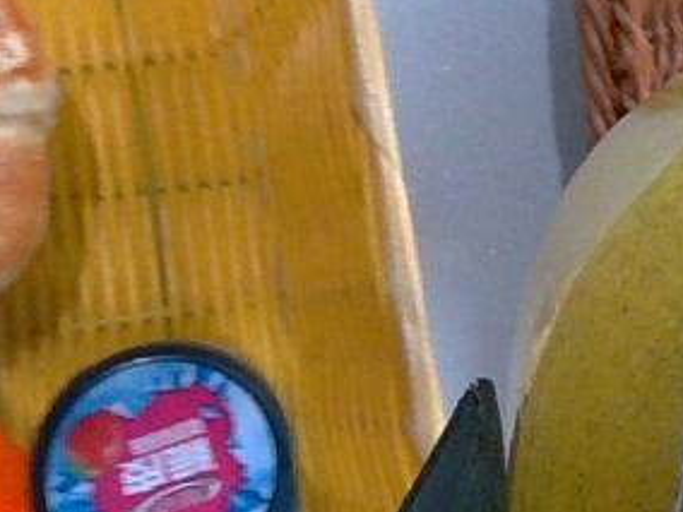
The camera sees pixel [631, 414] at a depth of 79mm.
The camera's distance to pixel [462, 73] comes out to 297mm.
Seen from the camera, pixel [349, 155] lies at a depth of 232mm.
Between pixel [595, 90] and pixel [3, 332], the one lying at greater depth is pixel [3, 332].
The estimated depth of pixel [133, 68] from the camera is 278mm.
The actual distance between pixel [349, 155] and pixel [595, 90] is close to 62mm.
